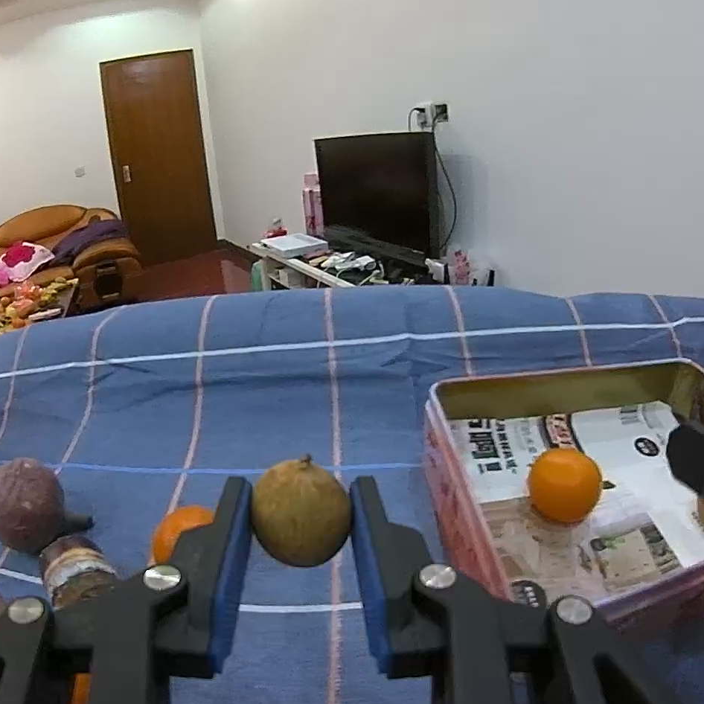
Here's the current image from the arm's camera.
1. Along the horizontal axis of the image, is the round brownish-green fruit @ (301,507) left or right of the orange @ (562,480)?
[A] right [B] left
[B] left
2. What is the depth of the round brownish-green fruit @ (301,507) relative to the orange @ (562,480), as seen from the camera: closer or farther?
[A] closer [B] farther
[A] closer
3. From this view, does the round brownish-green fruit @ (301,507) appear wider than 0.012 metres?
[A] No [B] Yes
[B] Yes
